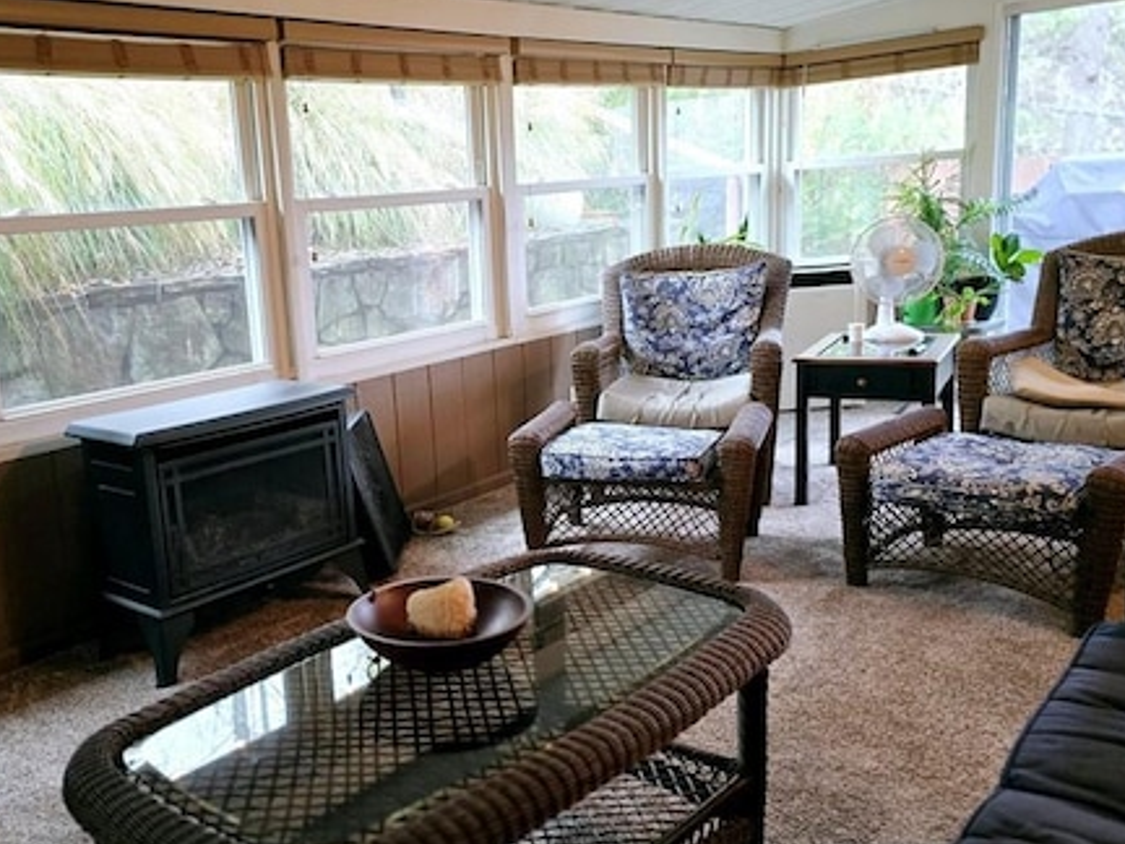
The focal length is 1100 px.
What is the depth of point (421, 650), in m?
1.769
